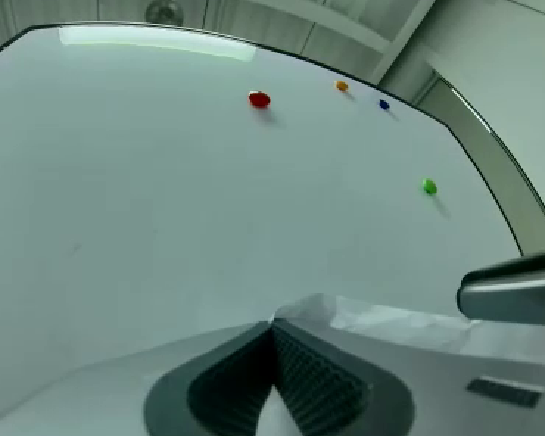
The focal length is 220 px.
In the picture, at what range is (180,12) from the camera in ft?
2.598

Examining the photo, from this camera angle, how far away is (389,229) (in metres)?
0.236

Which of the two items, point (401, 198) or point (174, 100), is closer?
point (174, 100)

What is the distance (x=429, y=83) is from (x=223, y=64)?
1890 mm

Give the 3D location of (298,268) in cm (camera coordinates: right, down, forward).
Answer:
(2.1, 4.1, 17.6)

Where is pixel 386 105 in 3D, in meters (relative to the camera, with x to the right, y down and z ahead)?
(0.257, -0.252, 0.434)

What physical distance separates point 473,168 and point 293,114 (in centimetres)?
60.2

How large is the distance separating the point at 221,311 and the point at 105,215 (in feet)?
0.365

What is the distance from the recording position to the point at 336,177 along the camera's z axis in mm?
248

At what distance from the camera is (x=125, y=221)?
0.148 metres

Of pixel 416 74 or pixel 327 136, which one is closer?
pixel 327 136

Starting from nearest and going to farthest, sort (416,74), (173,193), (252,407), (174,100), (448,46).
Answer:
(252,407) → (173,193) → (174,100) → (448,46) → (416,74)

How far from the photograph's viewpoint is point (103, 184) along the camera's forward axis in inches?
6.06

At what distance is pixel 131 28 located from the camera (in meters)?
0.289

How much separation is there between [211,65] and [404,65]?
180.7cm

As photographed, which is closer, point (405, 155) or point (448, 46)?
point (405, 155)

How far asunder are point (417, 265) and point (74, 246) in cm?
32.0

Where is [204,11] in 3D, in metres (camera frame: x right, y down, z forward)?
(-0.428, -1.294, 1.041)

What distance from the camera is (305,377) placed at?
0.080 m

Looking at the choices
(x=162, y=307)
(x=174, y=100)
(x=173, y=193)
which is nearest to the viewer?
(x=162, y=307)

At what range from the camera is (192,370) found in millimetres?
66

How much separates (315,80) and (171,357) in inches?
18.20

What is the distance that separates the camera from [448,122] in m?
1.292
